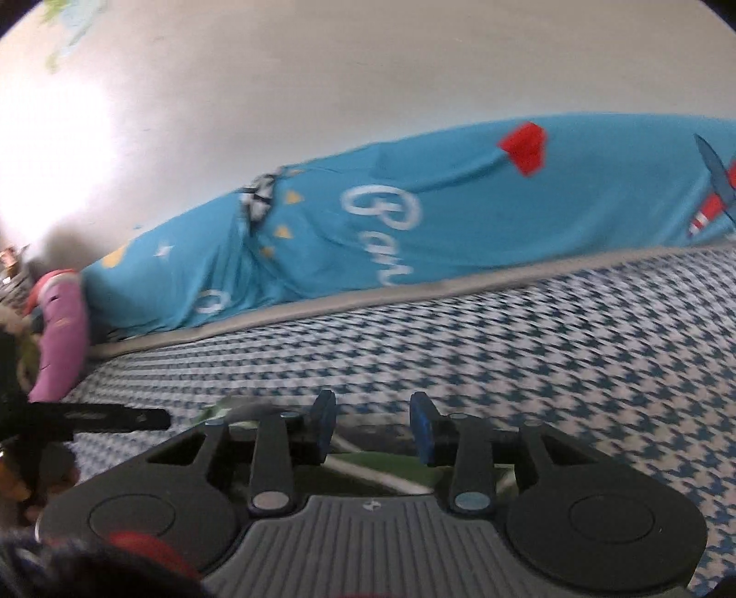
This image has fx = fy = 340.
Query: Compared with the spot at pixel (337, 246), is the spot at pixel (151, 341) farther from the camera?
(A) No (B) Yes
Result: B
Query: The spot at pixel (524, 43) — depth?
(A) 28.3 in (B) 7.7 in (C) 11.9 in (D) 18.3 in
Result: C
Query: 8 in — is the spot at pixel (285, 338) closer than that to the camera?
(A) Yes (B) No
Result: B
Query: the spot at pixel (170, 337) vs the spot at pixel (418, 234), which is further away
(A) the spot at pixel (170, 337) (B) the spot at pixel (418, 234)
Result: A
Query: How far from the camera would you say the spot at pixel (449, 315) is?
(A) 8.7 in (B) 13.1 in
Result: B
